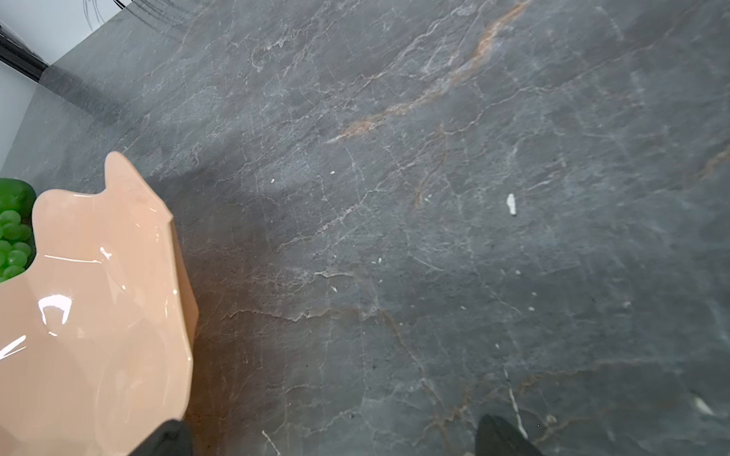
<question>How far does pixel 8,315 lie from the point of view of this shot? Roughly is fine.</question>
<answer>Roughly 23 centimetres.</answer>
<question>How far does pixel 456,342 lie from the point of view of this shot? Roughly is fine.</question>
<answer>Roughly 15 centimetres.</answer>
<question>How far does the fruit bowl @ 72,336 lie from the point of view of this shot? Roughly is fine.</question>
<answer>Roughly 24 centimetres.</answer>
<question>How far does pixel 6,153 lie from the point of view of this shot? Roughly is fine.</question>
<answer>Roughly 59 centimetres.</answer>
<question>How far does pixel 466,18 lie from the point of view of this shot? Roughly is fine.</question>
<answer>Roughly 20 centimetres.</answer>
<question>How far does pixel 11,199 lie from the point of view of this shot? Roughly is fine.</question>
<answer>Roughly 38 centimetres.</answer>
